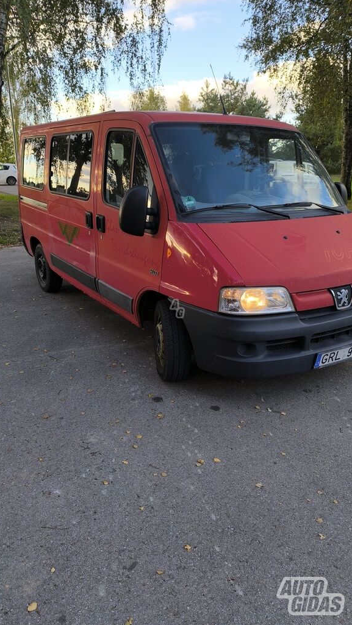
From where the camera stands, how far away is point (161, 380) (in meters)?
4.13

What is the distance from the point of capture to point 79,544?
2367mm

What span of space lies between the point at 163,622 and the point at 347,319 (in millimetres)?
2439

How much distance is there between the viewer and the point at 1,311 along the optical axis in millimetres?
6121

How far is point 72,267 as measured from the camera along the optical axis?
5.63m

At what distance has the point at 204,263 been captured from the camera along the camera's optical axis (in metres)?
3.34

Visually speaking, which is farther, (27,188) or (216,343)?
(27,188)

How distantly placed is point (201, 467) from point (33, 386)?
1794mm

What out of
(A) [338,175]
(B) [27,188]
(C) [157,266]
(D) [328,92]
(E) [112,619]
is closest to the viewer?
(E) [112,619]

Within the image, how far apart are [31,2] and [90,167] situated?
26.3ft

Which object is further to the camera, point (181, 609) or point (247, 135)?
point (247, 135)

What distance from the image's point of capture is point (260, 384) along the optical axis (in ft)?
13.3

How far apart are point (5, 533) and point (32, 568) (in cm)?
31

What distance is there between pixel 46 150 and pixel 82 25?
27.8 ft

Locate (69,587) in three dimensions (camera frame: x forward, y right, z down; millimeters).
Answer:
(2122, -477, 1230)

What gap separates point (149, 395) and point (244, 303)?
1.19 metres

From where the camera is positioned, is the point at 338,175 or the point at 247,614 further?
the point at 338,175

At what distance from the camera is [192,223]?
3523 millimetres

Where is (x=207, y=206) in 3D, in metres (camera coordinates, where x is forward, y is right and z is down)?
(3.73, 0.25, -0.84)

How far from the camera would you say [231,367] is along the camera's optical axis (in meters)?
3.44

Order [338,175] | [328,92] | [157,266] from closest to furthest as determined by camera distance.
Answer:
1. [157,266]
2. [328,92]
3. [338,175]

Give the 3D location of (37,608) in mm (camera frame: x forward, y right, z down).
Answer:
(2027, -591, 1263)

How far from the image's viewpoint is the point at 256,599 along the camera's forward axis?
206 cm
